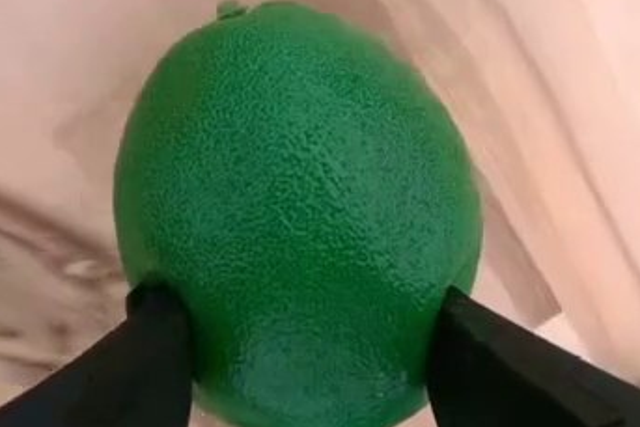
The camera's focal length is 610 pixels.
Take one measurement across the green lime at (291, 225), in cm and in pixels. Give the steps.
Real span: about 5.6 cm
Endpoints: (118, 156), (448, 289)
Span in pixels = sqrt((448 - 118)^2 + (289 - 156)^2) = 356 px
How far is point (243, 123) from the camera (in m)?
0.08
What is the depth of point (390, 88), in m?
0.08
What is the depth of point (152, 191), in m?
0.09
